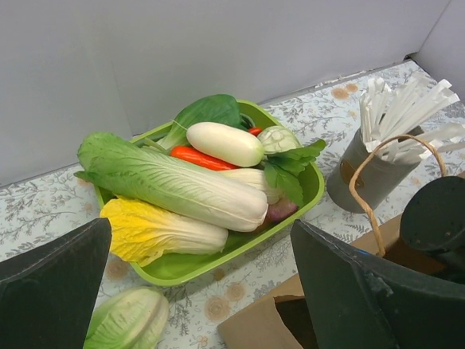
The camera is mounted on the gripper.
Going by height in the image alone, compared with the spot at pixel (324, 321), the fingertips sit higher.
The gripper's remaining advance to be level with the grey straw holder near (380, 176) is 24.6 centimeters.
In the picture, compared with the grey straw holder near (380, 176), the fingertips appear lower.
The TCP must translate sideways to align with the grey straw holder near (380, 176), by 27.7 centimeters right.
